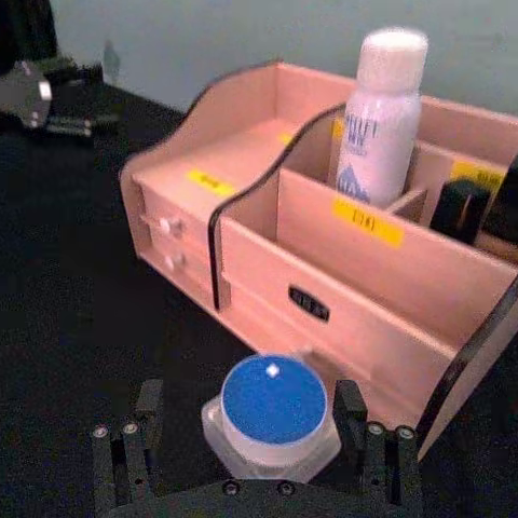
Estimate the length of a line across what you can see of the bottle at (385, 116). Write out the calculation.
Physical size ≈ 4.2 cm
Opposite edges: (345, 109), (417, 122)
Size in pixels = sqrt((417 - 345)^2 + (122 - 109)^2) = 73 px
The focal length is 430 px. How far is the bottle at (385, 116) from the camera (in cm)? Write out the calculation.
Depth = focal length * physical size / size in pixels = 430 * 4.2 / 73 = 24.7 cm
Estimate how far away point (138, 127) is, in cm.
65.3
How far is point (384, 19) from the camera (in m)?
0.40
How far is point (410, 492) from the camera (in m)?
0.12
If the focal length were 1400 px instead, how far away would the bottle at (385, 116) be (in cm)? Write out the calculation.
Depth = focal length * physical size / size in pixels = 1400 * 4.2 / 73 = 80.5 cm
